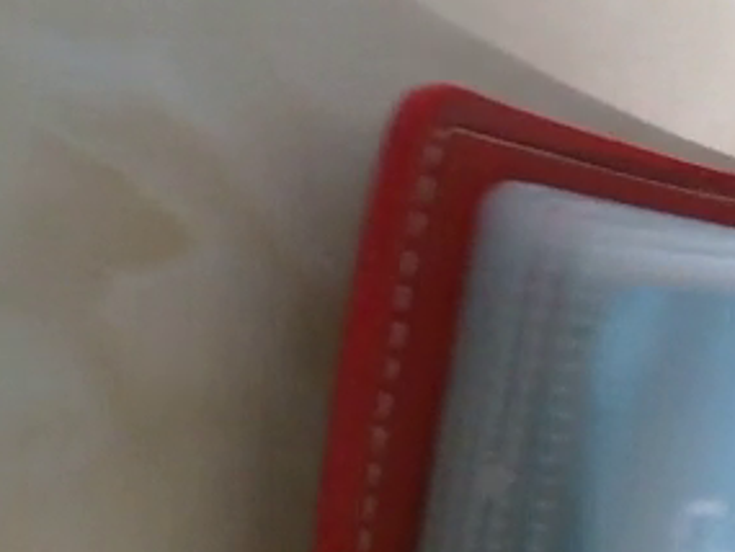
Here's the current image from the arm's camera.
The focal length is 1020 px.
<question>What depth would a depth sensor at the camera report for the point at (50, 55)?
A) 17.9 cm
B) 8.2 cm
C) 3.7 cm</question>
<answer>B</answer>
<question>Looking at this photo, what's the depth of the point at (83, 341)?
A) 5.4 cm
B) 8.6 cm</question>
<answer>B</answer>
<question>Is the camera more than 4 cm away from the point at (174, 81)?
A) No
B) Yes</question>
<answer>B</answer>
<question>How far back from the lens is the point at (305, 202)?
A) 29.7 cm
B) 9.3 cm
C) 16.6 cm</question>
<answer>B</answer>
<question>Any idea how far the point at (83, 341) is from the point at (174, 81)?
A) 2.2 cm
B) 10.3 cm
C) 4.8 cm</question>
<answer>A</answer>
